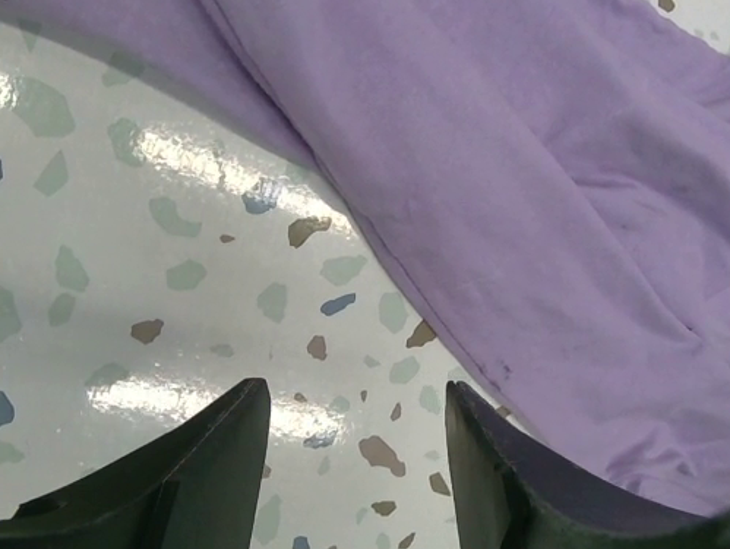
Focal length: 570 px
> distance the spot at (239, 92) and the spot at (325, 530)
In cm, please. Digits only.
18.5
> how far is the spot at (619, 145) from the spot at (73, 372) in real life
In cm, please. Digits only.
26.0
> How far off is the spot at (286, 469) from whoever took this picture, in cm? Digits only.
23.6
> Length of the straight line joining the spot at (286, 469) and the spot at (539, 362), in cm? Digits only.
14.0
> Which is nearer to the camera, would you say: the spot at (619, 145) or the spot at (700, 344)?
spot at (619, 145)
> Which is the far one, the spot at (239, 92) or the spot at (325, 530)?
spot at (325, 530)
> distance camera the spot at (73, 372)
In cm, please. Digits only.
19.5
> i need the depth for the spot at (539, 362)
In cm, please. Digits only.
29.2
